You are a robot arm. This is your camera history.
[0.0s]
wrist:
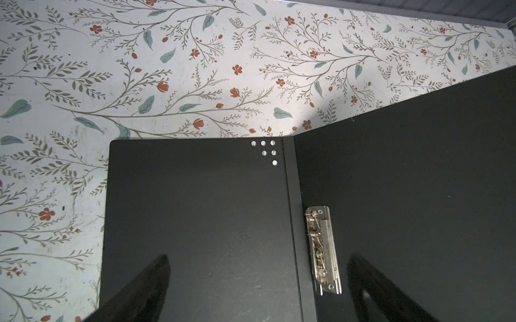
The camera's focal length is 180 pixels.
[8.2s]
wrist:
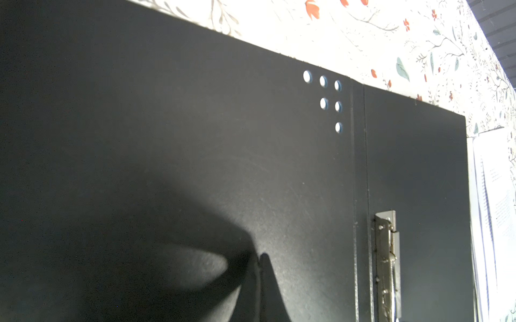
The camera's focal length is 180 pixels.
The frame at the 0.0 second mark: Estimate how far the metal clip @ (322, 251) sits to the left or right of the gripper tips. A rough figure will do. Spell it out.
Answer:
Right three inches
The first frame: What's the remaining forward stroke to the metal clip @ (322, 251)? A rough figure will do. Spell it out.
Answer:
Four inches
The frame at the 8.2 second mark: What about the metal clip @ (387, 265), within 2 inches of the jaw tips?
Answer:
Nope
